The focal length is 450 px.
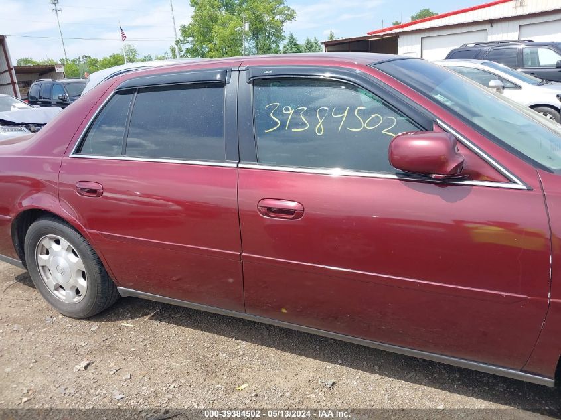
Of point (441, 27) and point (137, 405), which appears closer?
point (137, 405)

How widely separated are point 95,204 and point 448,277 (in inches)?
83.6

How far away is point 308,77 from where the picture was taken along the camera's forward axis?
7.89 feet

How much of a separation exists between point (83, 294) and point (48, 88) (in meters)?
14.4

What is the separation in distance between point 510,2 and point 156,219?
24.1 metres

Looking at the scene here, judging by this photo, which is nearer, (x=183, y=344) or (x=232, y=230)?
(x=232, y=230)

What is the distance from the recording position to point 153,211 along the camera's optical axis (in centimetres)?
267

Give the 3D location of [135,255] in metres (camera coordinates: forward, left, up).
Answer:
(2.86, 0.91, -0.29)

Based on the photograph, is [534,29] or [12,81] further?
[534,29]

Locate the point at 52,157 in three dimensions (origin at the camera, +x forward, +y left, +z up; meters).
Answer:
(3.07, 1.55, 0.36)

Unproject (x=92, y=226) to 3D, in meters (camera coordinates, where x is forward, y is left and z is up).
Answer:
(2.93, 1.21, -0.11)

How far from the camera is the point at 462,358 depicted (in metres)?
2.17

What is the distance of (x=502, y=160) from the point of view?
1959 millimetres

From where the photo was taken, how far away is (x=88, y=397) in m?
2.52

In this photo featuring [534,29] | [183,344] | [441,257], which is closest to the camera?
[441,257]

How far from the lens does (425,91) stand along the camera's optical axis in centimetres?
225

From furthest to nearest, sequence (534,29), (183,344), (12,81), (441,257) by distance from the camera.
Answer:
(534,29) → (12,81) → (183,344) → (441,257)

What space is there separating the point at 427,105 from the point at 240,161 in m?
1.00

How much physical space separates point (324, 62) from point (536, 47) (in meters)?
11.3

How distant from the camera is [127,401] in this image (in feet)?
8.13

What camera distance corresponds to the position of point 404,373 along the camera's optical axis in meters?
2.61

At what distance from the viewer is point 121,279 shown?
3055 mm

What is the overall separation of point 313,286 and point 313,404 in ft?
2.06
